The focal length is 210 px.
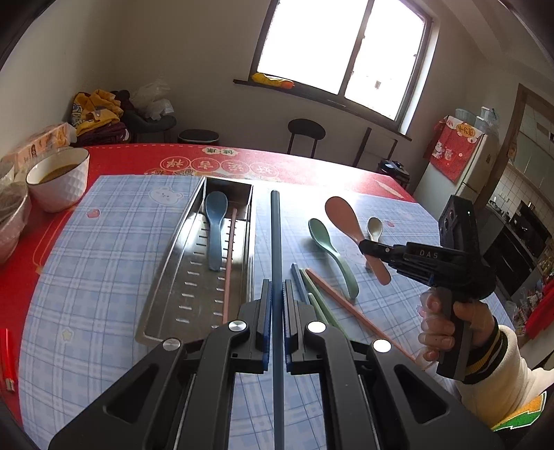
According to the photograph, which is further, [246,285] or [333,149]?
[333,149]

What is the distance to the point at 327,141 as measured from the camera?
4.665ft

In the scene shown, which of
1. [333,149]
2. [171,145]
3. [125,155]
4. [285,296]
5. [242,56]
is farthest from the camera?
[333,149]

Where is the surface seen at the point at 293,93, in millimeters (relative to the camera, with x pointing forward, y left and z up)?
(1143, -100, 812)

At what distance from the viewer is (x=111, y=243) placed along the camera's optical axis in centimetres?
22.5

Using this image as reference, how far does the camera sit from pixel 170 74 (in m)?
0.87

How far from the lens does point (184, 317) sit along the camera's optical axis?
0.19 metres

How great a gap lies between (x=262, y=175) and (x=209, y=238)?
257 mm

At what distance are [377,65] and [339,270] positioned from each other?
1.79m

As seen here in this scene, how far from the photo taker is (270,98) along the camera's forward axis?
1.14 meters

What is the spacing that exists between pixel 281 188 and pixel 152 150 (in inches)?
14.07

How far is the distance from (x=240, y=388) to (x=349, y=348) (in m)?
0.14

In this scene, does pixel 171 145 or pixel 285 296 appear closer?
pixel 285 296

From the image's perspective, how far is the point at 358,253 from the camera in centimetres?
34.7

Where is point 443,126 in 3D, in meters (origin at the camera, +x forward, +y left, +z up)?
(1.372, -1.547, 0.931)

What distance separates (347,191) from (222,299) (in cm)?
44.8

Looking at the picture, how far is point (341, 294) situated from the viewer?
26.7 centimetres

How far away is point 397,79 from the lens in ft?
4.32

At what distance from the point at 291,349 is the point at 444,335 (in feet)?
0.71

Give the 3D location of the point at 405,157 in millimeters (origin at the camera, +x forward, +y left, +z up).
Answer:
(1673, -1203, 637)

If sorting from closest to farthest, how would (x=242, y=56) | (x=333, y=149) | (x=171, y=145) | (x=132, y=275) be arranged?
(x=132, y=275) < (x=171, y=145) < (x=242, y=56) < (x=333, y=149)

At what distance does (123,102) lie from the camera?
26.61 inches

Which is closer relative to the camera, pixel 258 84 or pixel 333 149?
pixel 258 84
